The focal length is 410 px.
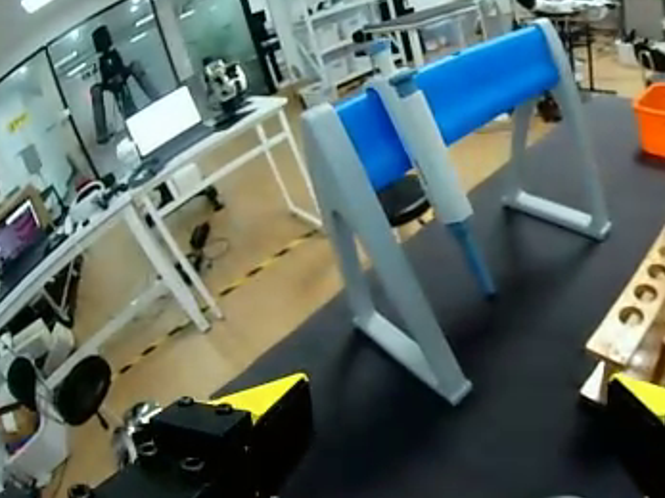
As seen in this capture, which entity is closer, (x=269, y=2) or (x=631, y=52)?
(x=631, y=52)

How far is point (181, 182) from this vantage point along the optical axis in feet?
9.129

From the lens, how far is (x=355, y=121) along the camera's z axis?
0.279m

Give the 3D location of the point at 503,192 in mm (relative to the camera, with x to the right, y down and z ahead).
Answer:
(260, -88, 582)

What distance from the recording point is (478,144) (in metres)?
2.362

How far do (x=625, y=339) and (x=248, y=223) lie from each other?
2539mm

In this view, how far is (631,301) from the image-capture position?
0.258 meters

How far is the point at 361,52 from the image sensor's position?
11.755ft

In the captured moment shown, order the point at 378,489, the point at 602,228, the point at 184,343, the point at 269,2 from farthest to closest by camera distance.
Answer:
the point at 269,2 > the point at 184,343 > the point at 602,228 > the point at 378,489

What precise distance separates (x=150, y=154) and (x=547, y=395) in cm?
188.8

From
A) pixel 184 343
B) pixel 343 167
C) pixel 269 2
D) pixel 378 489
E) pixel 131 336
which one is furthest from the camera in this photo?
pixel 269 2

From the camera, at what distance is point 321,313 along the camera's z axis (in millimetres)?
527

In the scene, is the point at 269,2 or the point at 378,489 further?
the point at 269,2

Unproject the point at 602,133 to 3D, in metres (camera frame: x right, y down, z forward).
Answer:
(0.493, -0.222, 0.616)

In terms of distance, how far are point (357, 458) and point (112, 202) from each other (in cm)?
154.0

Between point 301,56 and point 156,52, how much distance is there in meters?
2.127

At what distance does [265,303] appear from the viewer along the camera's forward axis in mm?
1911

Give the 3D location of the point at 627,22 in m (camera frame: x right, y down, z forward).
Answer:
(2.656, -2.241, 2.685)

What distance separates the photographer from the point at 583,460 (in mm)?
255

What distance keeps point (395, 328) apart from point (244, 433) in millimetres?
375

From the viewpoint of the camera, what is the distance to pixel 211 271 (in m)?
2.333

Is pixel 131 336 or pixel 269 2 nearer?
pixel 131 336

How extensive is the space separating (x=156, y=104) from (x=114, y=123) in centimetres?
340.5
